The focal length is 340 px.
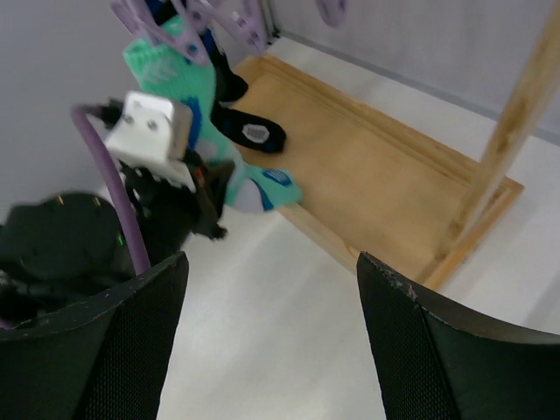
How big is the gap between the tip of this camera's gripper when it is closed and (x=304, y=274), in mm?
379

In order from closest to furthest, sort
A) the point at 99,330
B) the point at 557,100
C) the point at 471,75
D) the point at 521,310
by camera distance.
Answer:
the point at 99,330 < the point at 521,310 < the point at 557,100 < the point at 471,75

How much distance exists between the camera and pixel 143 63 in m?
0.265

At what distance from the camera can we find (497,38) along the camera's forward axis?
517 mm

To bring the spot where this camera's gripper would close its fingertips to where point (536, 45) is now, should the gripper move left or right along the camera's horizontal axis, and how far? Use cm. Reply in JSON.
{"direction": "right", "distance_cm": 15.7}

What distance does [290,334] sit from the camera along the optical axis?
0.479 m

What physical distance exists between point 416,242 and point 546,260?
0.549ft

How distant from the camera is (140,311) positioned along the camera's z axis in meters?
0.097

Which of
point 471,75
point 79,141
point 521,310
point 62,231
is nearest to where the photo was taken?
point 62,231

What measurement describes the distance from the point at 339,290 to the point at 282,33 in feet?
2.201

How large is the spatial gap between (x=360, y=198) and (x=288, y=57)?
1.382 feet

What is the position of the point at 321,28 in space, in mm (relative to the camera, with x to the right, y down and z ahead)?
(93, -410, 756)

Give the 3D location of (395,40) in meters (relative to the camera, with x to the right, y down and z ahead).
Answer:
(0.220, -0.327, 0.645)

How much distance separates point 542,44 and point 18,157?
2.494 ft

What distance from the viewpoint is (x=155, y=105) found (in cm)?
24.0

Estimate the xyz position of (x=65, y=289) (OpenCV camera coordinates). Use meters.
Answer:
(-0.129, 0.046, 0.204)

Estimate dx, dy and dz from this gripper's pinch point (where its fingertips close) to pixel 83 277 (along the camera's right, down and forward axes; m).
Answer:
(-0.110, 0.017, 0.047)

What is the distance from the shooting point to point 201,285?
544mm

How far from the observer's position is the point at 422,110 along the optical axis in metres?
0.629

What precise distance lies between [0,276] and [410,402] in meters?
0.246

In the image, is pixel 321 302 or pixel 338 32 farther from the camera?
pixel 338 32

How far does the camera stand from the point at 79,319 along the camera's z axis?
7.8 centimetres

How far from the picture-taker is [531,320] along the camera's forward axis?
0.426 metres

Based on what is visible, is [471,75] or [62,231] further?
[471,75]

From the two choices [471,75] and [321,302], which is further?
[471,75]

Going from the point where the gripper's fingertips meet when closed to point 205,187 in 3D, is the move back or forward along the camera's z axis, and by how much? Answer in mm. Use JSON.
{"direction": "forward", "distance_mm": 146}

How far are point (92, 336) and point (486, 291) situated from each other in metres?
0.502
